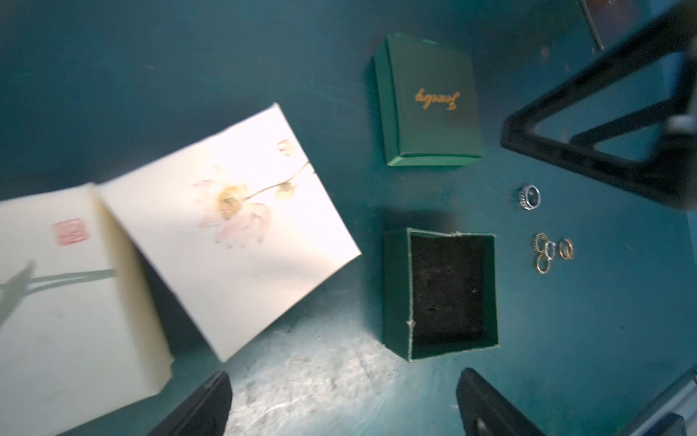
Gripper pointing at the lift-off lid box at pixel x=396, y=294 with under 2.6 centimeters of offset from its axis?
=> No.
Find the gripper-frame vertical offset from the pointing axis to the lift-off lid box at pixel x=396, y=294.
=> 2.5 centimeters down.
